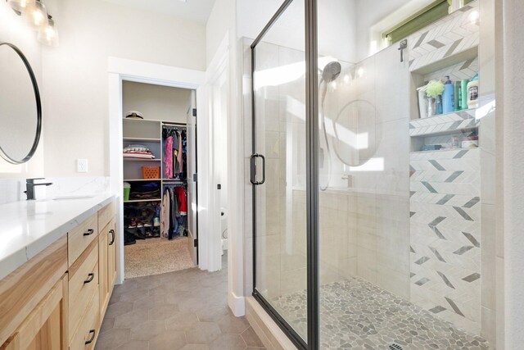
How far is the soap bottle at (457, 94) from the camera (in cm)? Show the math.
Opposite edges: (457, 80), (458, 110)
Real size ≈ 12.8 cm
Size in the image = √((458 - 457)² + (110 - 80)²) = 30 px
Focal length ≈ 250 px
Distance = focal length × real size / size in the image = 250 × 12.8 / 30 = 106.7 cm
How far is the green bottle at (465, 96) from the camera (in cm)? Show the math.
Opposite edges: (464, 79), (463, 109)
Real size ≈ 12.7 cm
Size in the image = √((464 - 463)² + (109 - 79)²) = 30 px
Distance = focal length × real size / size in the image = 250 × 12.7 / 30 = 105.8 cm
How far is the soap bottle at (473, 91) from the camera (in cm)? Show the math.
Opposite edges: (473, 75), (473, 107)
Real size ≈ 12.9 cm
Size in the image = 107 - 75 = 32 px
Distance = focal length × real size / size in the image = 250 × 12.9 / 32 = 100.8 cm
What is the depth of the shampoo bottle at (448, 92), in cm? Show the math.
Opposite edges: (447, 75), (448, 113)
Real size ≈ 16.9 cm
Size in the image = √((448 - 447)² + (113 - 75)²) = 38 px
Distance = focal length × real size / size in the image = 250 × 16.9 / 38 = 111.2 cm
